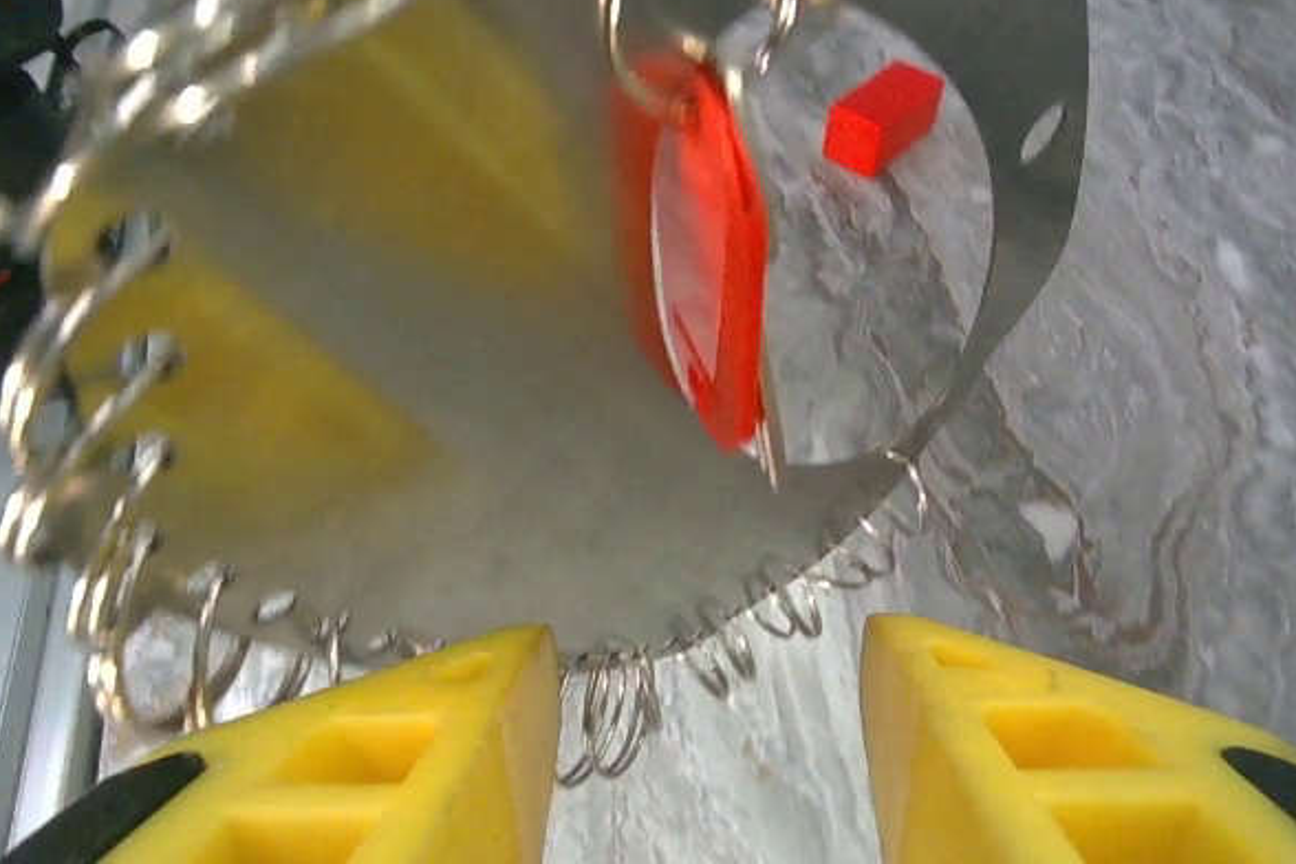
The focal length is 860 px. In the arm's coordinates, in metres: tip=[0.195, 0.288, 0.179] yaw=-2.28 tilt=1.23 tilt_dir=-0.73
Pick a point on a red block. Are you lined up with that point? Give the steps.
Red block: at (887, 113)
Spot straight below the gripper: below the image
Error right in the image ≈ 0.094 m
Error up in the image ≈ 0.317 m
Image right, in the arm's axes = (cos(yaw), sin(yaw)) = (cos(-2.28), sin(-2.28)) = (-0.651, -0.759)
Image up, in the arm's axes = (-sin(yaw), cos(yaw)) = (0.759, -0.651)
Move = error right · image right + error up · image up = 0.094 · (-0.651, -0.759) + 0.317 · (0.759, -0.651) = (0.179, -0.278) m
Target = tip + move = (0.195, 0.288) + (0.179, -0.278) = (0.374, 0.010) m
Distance to move = √(0.179² + (-0.278)²) = 0.331 m
Lined up (within 0.02 m)? 0.331 ≥ 0.02, so no
